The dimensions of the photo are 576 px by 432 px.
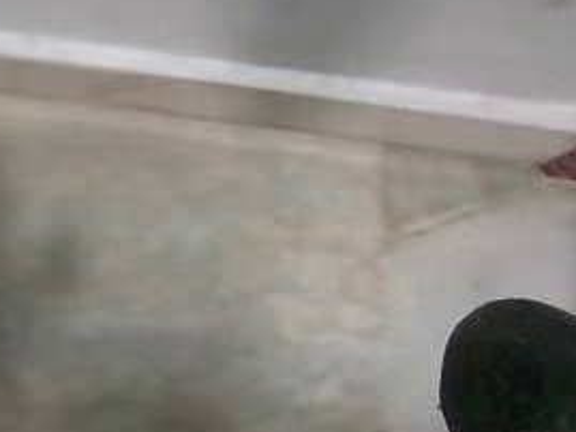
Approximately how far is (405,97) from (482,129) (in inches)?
2.68

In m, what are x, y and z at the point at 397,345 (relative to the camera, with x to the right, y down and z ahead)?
(0.080, 0.099, 0.670)

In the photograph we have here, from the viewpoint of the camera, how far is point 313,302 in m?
0.665

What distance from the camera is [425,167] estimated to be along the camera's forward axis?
0.697m

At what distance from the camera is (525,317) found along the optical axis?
0.099m

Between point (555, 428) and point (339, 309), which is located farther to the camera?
point (339, 309)

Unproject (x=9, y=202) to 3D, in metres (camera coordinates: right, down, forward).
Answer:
(-0.211, -0.010, 0.638)

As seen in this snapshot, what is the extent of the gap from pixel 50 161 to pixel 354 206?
235mm

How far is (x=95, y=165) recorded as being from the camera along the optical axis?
654mm

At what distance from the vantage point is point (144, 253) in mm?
650

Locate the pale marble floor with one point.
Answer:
[159,259]

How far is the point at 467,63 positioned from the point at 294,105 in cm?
12.8

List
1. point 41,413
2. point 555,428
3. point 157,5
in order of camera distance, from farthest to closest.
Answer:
point 41,413
point 157,5
point 555,428

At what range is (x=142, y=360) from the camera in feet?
2.084

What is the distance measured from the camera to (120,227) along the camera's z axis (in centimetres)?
65.0

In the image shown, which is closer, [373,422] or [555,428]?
[555,428]

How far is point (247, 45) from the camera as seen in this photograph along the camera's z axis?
0.559m

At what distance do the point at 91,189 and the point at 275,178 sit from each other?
141 mm
